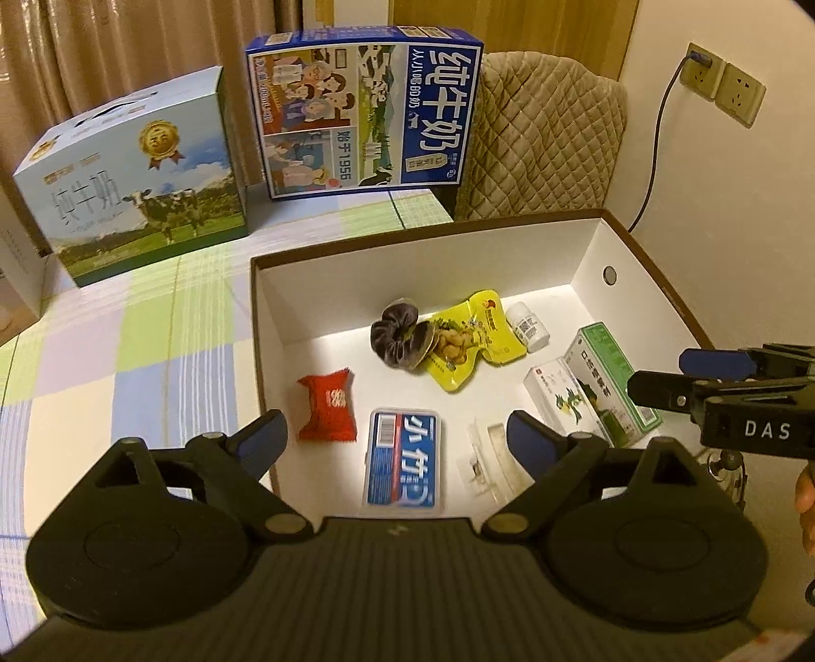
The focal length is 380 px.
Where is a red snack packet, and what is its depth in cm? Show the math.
Location: (326, 404)
Endpoints: (327, 375), (327, 441)
Size in pixels = 441 - 375 = 66 px
True size ≈ 5.7 cm
Distance = focal length * true size / size in pixels = 380 * 5.7 / 66 = 32.8 cm
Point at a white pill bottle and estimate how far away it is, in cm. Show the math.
Location: (530, 326)
Endpoints: (512, 304), (542, 348)
Size in pixels = sqrt((542 - 512)^2 + (348 - 304)^2) = 53 px
True size ≈ 5.3 cm
Distance = focal length * true size / size in pixels = 380 * 5.3 / 53 = 38.0 cm
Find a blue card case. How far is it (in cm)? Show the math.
Location: (403, 464)
Endpoints: (366, 462), (439, 462)
Size in pixels = 439 - 366 = 73 px
True size ≈ 5.4 cm
Distance = focal length * true size / size in pixels = 380 * 5.4 / 73 = 28.1 cm
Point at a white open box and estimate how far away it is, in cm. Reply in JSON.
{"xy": [585, 254], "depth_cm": 38.5}
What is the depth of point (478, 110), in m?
0.476
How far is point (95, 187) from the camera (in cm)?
30.8
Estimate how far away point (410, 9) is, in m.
0.388
